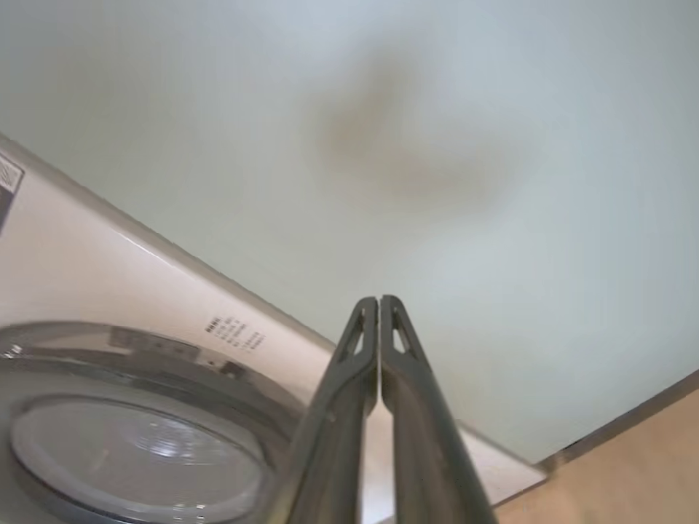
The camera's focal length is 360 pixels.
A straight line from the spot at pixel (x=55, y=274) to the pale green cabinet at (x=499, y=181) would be 14.4 inches long.
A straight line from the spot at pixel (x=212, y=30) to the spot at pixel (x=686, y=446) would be 25.8 inches long.
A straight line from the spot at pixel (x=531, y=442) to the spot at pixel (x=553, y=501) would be 5.4 inches long.
